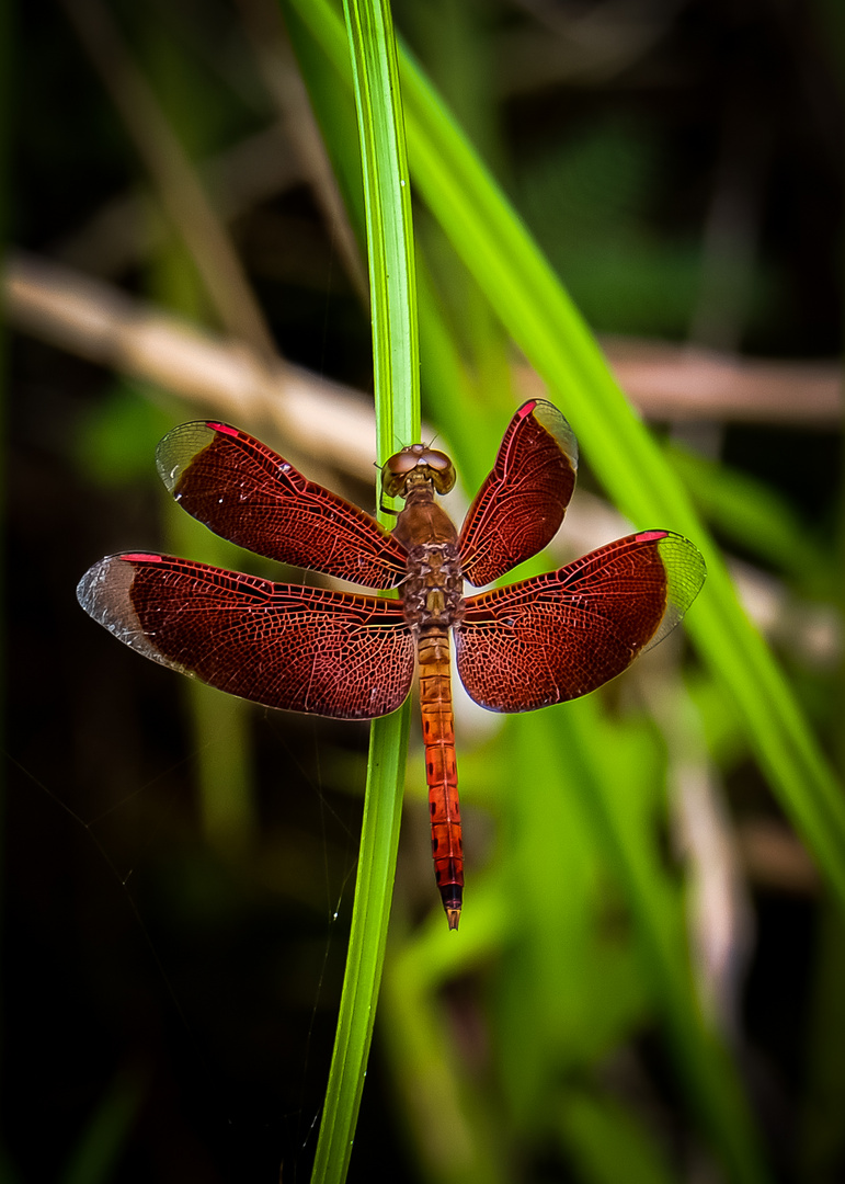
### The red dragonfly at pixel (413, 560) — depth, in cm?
The red dragonfly at pixel (413, 560) sits about 10.2 centimeters away.

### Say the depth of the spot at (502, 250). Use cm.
Looks like 9.4 centimeters.

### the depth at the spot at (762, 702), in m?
It's about 0.106 meters away.

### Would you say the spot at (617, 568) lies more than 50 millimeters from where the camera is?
yes

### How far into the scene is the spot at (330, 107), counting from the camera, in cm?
Its depth is about 9.3 centimeters.

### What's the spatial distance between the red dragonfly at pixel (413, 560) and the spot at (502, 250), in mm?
Roughly 31 millimeters in a straight line.

